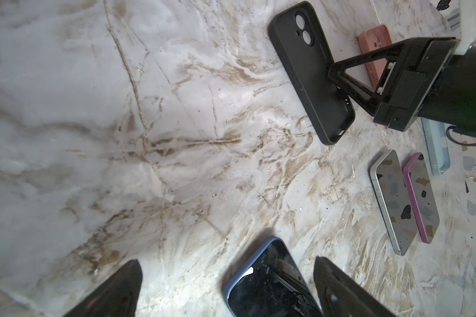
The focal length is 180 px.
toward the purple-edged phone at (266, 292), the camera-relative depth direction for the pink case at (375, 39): closer
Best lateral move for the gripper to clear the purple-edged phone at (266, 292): left.
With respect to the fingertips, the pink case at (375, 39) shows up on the right side of the frame.
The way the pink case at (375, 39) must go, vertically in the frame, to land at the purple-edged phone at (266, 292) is down.
